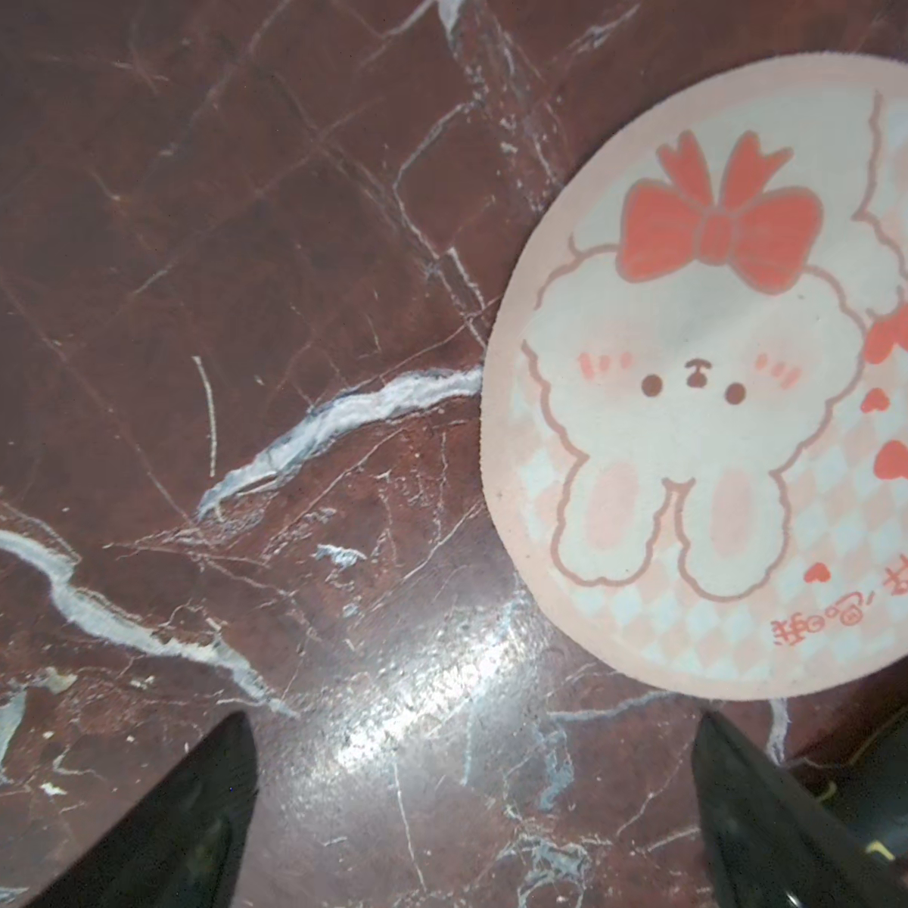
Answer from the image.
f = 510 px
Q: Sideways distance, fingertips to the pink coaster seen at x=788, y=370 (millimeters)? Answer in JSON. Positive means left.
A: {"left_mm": -92}
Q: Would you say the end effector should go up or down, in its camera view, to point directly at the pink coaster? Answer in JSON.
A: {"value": "up"}
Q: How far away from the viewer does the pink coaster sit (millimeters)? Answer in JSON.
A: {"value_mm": 149}
